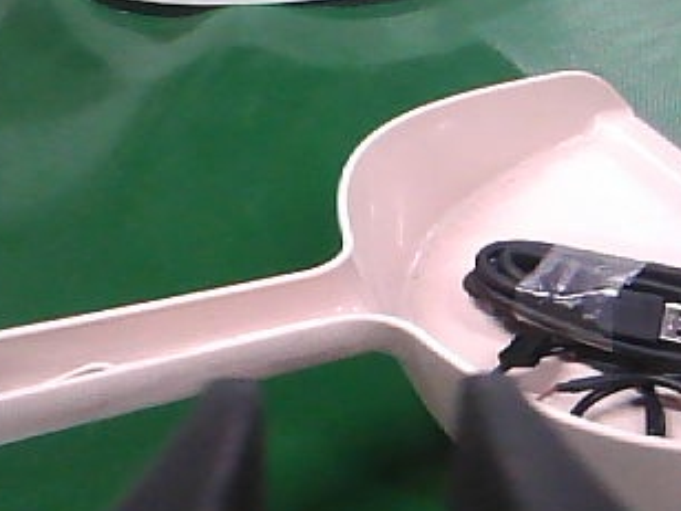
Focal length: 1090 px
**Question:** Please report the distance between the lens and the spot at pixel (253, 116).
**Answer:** around 21.3 in

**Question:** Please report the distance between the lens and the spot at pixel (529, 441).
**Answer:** around 4.1 in

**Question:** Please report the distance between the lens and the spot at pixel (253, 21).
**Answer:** around 24.4 in

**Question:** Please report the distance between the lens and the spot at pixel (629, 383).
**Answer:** around 13.6 in

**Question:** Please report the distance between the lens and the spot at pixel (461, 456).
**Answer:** around 5.1 in

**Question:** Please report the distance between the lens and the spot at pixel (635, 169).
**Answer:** around 17.4 in

